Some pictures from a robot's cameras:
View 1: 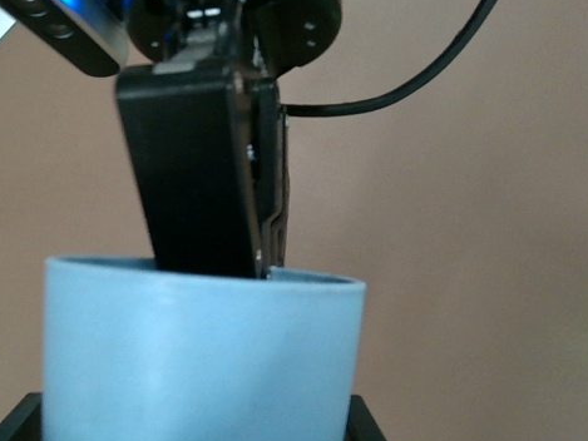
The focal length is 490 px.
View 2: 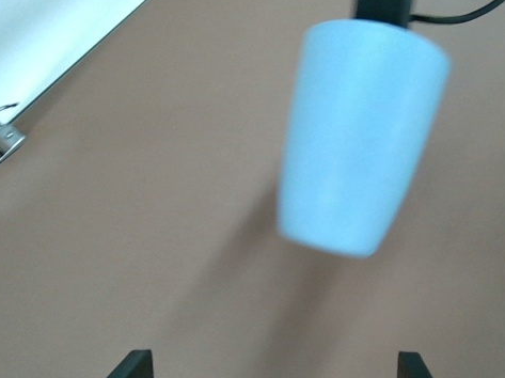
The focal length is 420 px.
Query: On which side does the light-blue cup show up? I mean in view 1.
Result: Left.
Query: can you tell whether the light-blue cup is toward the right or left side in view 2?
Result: Right.
